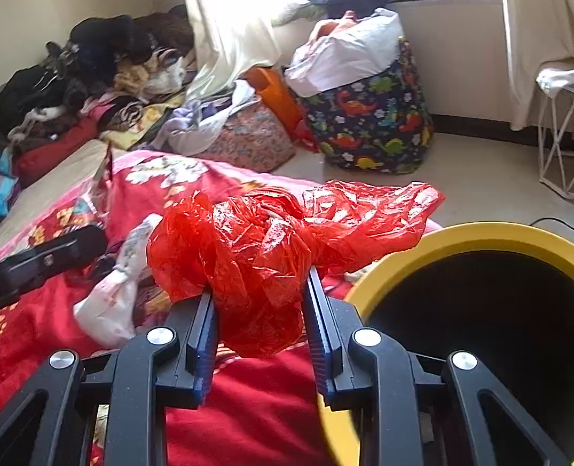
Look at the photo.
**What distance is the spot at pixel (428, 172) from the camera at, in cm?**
about 123.1 centimetres

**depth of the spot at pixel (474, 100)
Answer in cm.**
about 117.6 centimetres

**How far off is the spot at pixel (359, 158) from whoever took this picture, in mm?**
about 1284 millimetres

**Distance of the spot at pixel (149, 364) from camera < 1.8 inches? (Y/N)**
N

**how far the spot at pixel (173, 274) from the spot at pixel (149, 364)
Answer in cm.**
about 4.2 centimetres

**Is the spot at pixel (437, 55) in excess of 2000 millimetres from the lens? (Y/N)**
N

